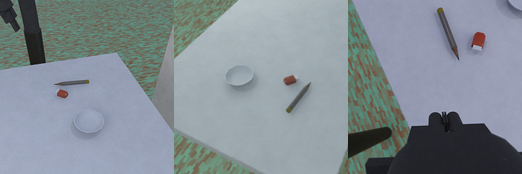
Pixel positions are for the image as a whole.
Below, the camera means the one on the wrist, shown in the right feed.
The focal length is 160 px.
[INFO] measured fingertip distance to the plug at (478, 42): 25.4 cm
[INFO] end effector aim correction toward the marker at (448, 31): right 2.6 cm, up 11.0 cm
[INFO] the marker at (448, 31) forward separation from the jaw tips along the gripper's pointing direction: 23.3 cm
